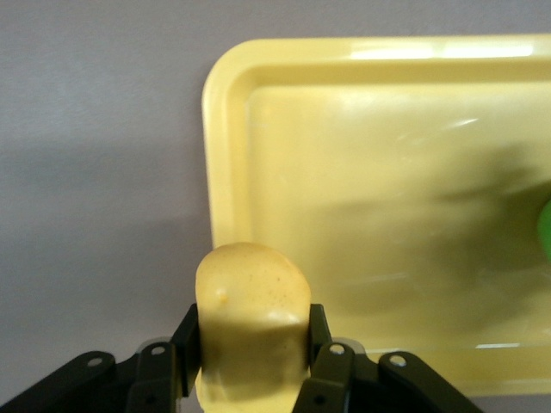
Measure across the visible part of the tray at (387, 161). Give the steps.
Actual size ≈ 24.3 cm
Edge pixels: (377, 39), (377, 356)
Apparent size = 356 - 39 = 317 px
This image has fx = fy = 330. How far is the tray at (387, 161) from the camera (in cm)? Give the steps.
Depth = focal length × actual size / apparent size = 330 × 24.3 / 317 = 25.3 cm
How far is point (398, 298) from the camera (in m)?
0.272
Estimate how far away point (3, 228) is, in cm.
25.7
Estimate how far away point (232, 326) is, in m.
0.130
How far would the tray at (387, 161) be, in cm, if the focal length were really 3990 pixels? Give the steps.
Depth = focal length × actual size / apparent size = 3990 × 24.3 / 317 = 305.9 cm
